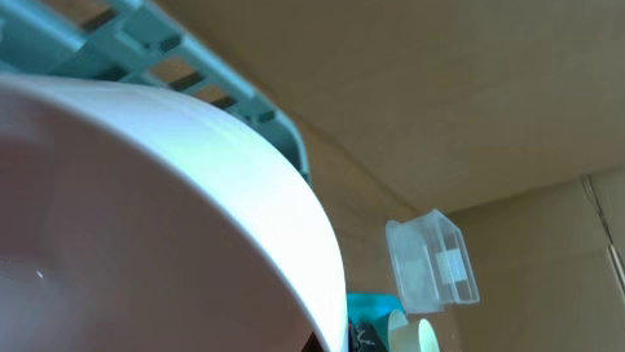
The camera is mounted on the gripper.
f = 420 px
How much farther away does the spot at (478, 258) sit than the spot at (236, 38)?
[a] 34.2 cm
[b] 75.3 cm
b

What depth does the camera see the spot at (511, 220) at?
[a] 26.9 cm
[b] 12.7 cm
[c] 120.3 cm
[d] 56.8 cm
c

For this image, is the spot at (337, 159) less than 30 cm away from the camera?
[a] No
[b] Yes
a

